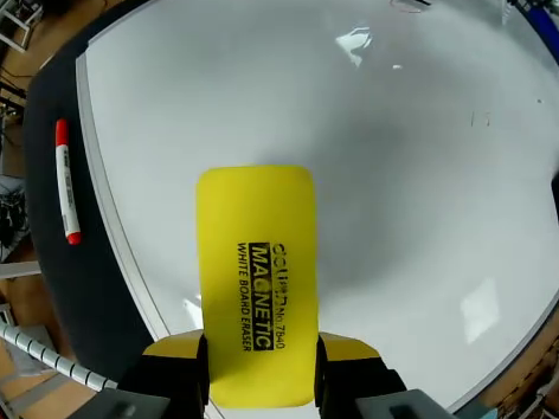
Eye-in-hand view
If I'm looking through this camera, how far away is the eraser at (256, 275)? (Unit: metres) Approx. 0.089m
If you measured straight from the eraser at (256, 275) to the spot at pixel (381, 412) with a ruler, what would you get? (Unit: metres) Approx. 0.064m
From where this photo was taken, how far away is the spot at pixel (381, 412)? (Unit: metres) Approx. 0.045m
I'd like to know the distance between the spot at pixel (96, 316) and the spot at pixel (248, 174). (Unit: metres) Approx. 0.209m
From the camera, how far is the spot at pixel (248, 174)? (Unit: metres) Approx. 0.095m
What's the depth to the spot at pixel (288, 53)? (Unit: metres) Approx. 0.187m
